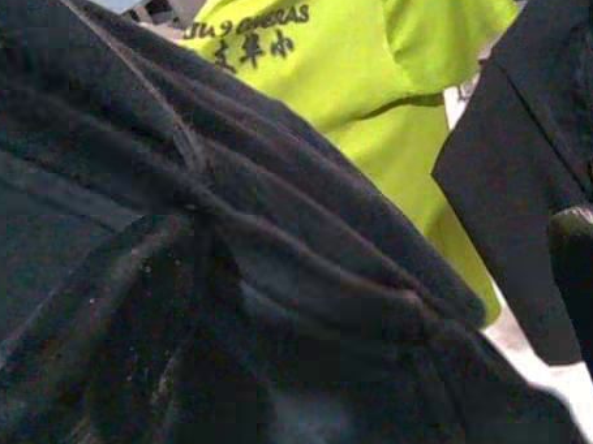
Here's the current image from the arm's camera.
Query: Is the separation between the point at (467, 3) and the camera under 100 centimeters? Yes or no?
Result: yes
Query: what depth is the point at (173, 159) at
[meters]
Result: 0.101 meters
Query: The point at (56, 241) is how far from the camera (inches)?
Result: 3.9 inches
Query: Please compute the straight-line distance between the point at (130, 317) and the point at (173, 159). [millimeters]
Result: 38 millimeters
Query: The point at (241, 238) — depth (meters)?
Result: 0.108 meters
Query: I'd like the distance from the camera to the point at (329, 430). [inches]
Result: 4.7 inches
